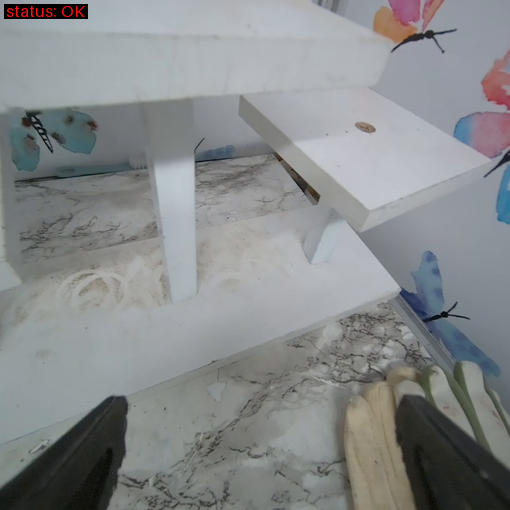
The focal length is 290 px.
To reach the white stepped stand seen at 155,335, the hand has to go left.
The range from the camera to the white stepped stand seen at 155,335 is 9.8 inches.
